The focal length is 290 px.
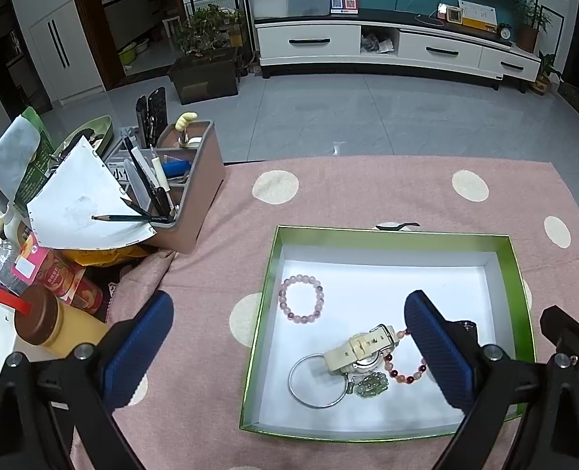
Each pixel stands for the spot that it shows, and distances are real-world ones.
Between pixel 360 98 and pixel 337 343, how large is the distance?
4.677 ft

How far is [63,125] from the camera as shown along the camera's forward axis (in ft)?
5.310

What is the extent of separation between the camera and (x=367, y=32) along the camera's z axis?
1.351 metres

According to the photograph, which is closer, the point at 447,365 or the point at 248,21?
the point at 447,365

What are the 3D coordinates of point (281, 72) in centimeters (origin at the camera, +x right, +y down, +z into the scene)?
(-4.7, -100.1, 156.6)

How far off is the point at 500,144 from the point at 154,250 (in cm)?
157.3

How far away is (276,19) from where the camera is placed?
124.8 centimetres

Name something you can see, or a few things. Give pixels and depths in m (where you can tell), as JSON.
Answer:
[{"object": "pink bead bracelet", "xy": [301, 299]}, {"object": "yellow bottle", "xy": [55, 325], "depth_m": 0.187}, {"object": "silver bangle", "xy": [316, 386]}, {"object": "green pendant", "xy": [371, 385], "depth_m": 0.253}, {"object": "green-rimmed white box", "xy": [266, 303], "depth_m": 0.267}, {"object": "cream watch", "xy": [362, 348], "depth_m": 0.233}]

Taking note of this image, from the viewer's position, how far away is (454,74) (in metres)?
1.440

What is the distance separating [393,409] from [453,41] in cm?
188.0

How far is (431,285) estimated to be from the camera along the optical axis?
0.315 meters

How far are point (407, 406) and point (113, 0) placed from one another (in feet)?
10.839

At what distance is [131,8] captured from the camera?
1.941 m

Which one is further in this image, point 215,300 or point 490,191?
point 490,191

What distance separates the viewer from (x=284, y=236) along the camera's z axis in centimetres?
30.8

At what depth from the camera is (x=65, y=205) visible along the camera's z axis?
307 mm

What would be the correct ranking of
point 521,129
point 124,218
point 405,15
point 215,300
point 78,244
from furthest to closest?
1. point 405,15
2. point 521,129
3. point 215,300
4. point 124,218
5. point 78,244

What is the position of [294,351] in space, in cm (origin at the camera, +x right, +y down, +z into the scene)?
(0.5, 12.5, 28.9)
